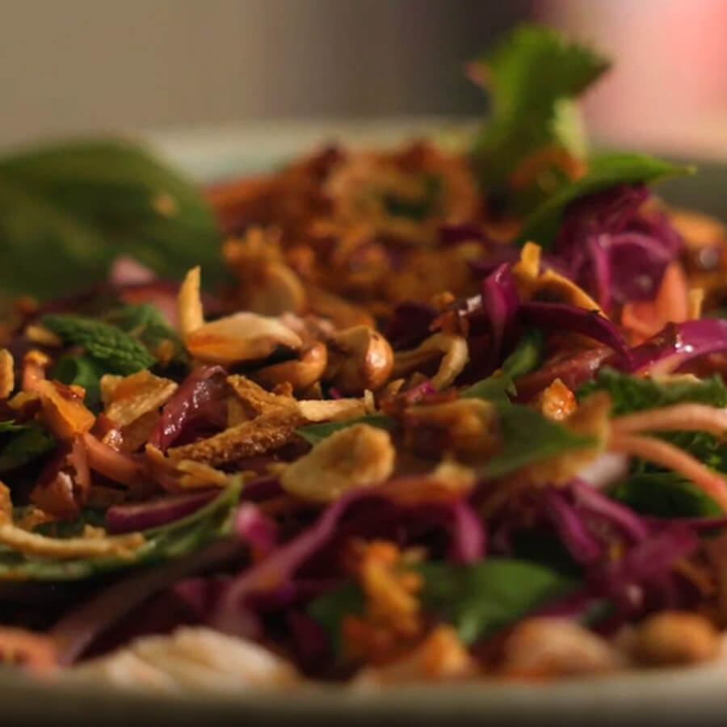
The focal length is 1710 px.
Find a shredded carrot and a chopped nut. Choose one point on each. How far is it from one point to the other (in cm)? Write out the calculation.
Shredded carrot: at (658, 307), depth ≈ 26.0 cm
Chopped nut: at (556, 650), depth ≈ 17.8 cm
Difference in the image plane ≈ 4.6 cm
Depth difference = 26.0 - 17.8 = 8.2 cm
Straight-line distance = √(difference in the image plane² + depth difference²) = √(4.6² + 8.2²) = 9.4 cm
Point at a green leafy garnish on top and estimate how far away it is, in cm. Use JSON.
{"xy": [531, 99], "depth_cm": 33.5}
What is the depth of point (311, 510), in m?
0.201
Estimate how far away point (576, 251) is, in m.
0.254
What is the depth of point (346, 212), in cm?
32.1
